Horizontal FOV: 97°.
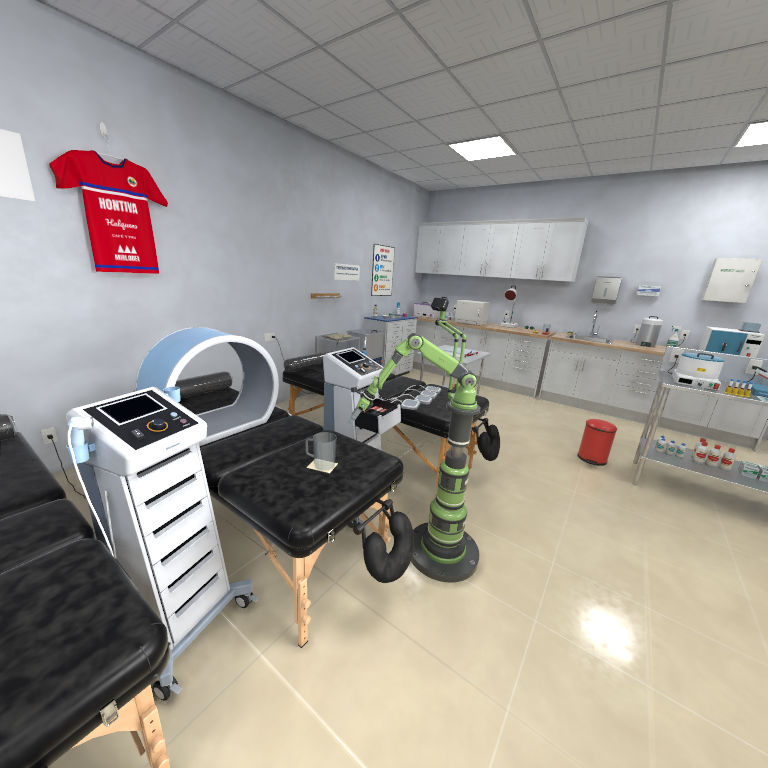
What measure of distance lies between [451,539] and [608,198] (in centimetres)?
476.3

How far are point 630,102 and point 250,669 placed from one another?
430.4 centimetres

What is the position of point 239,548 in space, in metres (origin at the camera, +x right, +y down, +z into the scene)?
(-0.832, 0.947, 1.950)

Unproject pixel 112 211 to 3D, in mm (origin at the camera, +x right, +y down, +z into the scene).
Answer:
(-1913, -1215, 2385)

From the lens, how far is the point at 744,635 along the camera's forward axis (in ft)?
5.378

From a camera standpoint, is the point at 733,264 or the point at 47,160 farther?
the point at 733,264

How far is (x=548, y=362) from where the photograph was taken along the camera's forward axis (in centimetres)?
461.8

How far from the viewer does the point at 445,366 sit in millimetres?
1637

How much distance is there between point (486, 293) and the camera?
17.968 ft

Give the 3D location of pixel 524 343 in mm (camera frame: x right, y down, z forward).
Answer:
(1970, -568, 4747)

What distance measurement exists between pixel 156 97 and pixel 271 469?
2.904 m

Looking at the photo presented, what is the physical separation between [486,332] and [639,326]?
6.263 ft

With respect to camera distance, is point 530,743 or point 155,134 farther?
point 155,134

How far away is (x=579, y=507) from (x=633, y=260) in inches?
138.70

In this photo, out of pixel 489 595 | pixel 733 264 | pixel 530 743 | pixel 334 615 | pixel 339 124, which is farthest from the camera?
pixel 733 264

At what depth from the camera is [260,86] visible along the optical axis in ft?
8.955

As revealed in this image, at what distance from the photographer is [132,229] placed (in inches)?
97.81

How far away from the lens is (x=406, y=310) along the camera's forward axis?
592.0 centimetres

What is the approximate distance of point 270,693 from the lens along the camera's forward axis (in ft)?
4.252

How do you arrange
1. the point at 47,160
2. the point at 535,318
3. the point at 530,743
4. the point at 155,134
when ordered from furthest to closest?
the point at 535,318, the point at 155,134, the point at 47,160, the point at 530,743

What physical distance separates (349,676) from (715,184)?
5644 millimetres

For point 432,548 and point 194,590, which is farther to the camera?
point 432,548

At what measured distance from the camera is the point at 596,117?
2864mm
